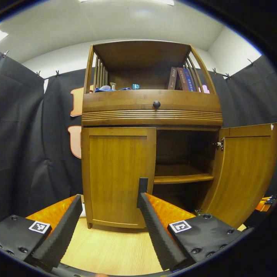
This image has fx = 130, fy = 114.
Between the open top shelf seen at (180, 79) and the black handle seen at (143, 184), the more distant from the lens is the open top shelf.
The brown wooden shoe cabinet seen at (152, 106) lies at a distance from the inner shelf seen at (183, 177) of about 34.3 centimetres.
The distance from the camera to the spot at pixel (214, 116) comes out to 43.2 centimetres.
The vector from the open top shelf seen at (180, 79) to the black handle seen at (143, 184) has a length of 64.1 centimetres.
